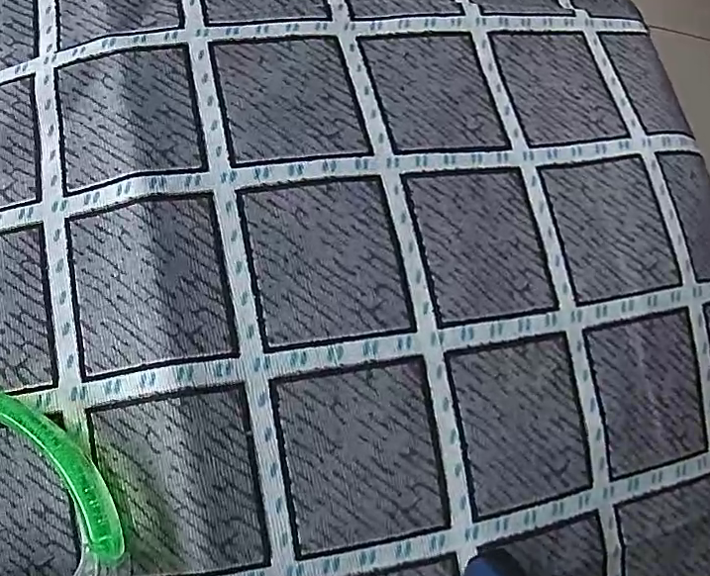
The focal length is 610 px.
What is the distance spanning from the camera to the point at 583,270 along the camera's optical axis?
0.148 meters

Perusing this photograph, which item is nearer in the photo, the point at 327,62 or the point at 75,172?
the point at 75,172

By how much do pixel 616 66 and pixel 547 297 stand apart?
8.4 cm

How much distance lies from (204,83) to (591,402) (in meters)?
0.120

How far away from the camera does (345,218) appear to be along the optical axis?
13.9 cm

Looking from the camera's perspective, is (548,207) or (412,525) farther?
(548,207)

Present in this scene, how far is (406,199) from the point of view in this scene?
0.143 metres

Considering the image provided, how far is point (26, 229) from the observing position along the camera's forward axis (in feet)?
0.403

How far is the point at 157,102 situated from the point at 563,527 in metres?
0.138

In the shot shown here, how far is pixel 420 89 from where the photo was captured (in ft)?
0.506

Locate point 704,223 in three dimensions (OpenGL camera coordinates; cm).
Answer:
(10.5, 2.3, -15.9)

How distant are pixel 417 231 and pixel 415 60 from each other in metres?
0.050

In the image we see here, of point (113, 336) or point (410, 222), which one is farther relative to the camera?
point (410, 222)

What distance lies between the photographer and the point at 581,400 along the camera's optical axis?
0.452 ft

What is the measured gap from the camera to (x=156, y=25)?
0.479 ft

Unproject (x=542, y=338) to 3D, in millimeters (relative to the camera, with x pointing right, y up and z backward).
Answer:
(45, -11, -140)

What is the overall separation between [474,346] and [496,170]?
0.046m

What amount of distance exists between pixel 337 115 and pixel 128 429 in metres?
0.089

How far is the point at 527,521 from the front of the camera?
0.417 ft

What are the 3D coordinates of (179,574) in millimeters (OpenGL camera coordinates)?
(-34, -57, -109)

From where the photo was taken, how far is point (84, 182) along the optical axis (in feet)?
0.423
